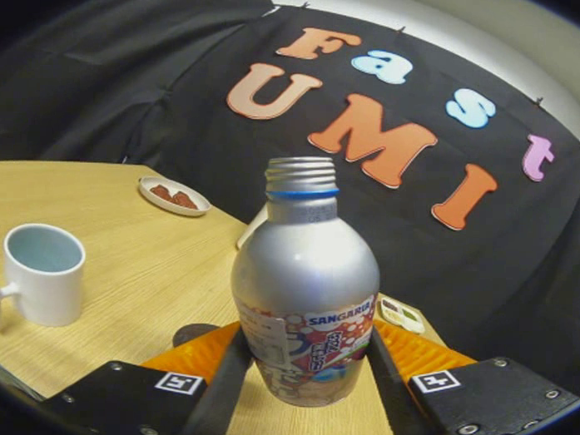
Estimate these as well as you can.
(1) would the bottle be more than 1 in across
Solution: yes
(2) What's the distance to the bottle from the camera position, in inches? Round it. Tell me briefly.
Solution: The z-distance from the camera to the bottle is 4 in.
